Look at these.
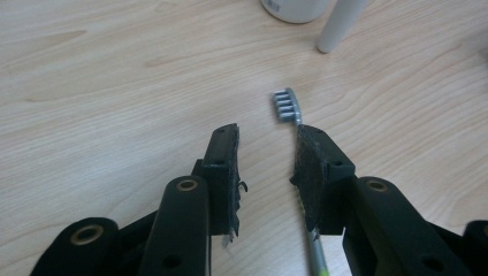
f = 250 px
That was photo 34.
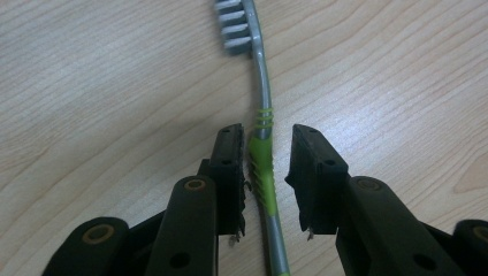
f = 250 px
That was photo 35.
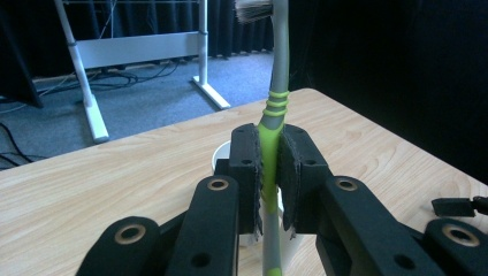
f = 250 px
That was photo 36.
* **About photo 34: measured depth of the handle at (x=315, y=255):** 16.6 centimetres
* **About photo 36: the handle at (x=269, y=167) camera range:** 10.3 centimetres
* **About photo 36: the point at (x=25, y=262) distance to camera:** 24.1 centimetres
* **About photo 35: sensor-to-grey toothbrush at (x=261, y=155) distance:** 11.1 centimetres
